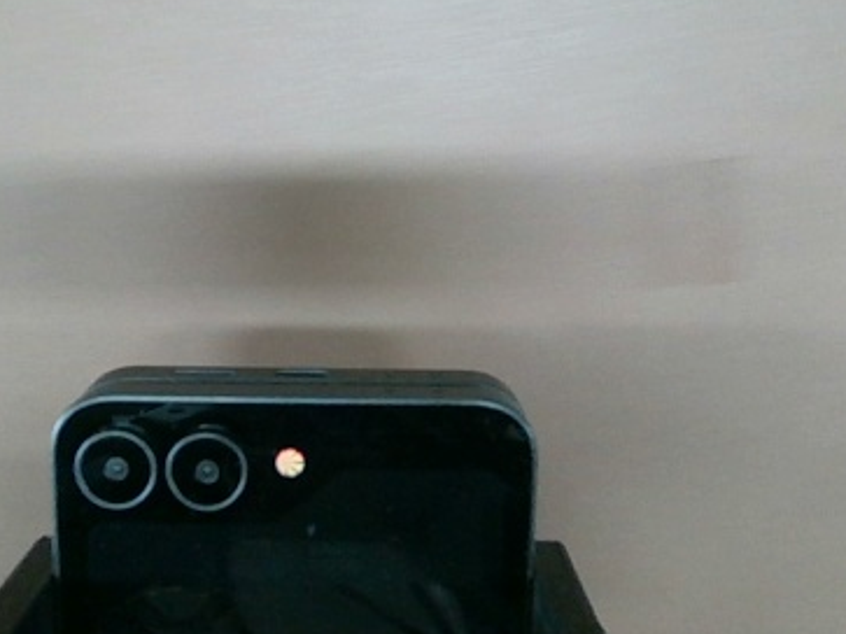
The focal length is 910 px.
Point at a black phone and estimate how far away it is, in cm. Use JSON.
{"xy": [294, 544], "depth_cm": 13.0}
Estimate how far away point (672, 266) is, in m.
0.212
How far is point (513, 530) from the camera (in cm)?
13.2
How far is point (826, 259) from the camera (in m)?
0.211
